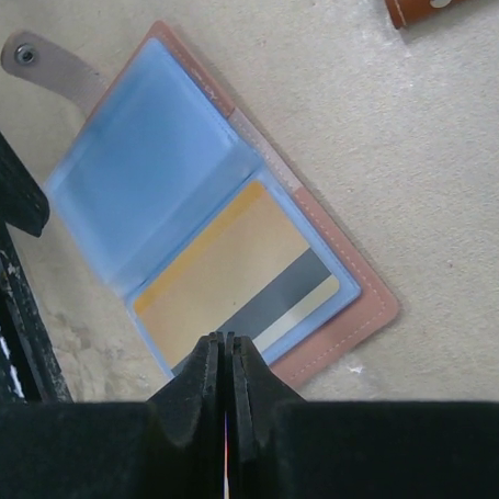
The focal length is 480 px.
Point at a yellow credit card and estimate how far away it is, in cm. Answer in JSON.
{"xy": [246, 282], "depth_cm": 19.0}
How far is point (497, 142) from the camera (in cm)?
15.3
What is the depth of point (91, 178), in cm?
22.3
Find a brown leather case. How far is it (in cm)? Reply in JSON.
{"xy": [407, 11], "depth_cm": 15.2}
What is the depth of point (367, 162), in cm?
17.4
